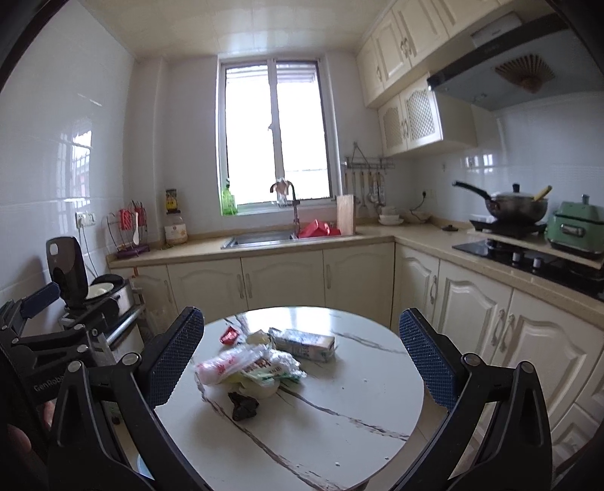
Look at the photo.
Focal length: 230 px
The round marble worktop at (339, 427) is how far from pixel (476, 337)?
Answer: 69.5 cm
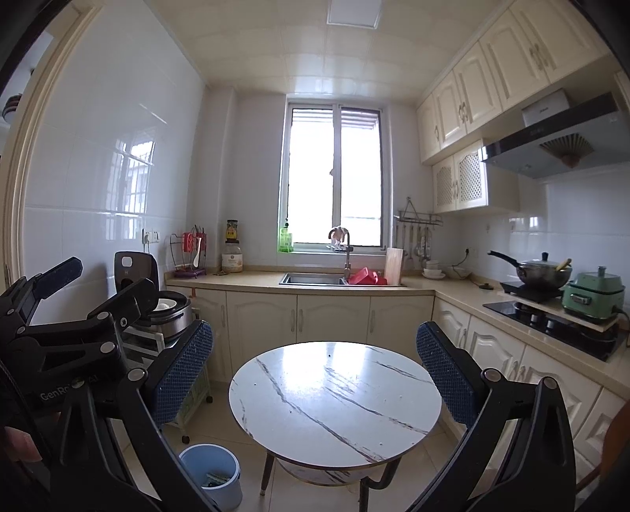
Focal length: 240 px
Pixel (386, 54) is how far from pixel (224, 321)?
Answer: 205.7 cm
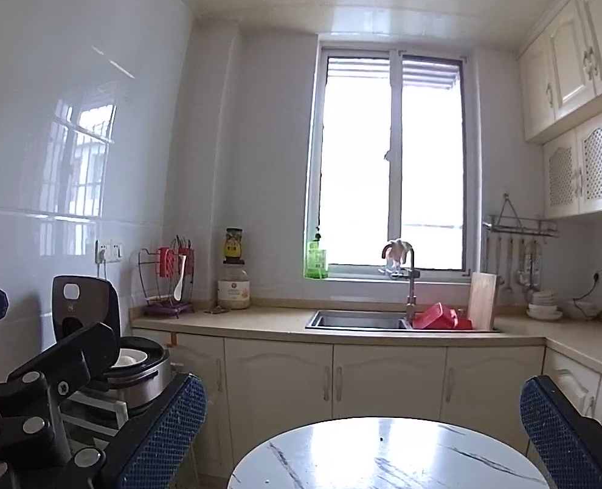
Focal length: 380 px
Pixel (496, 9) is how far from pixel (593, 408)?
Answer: 183.9 cm
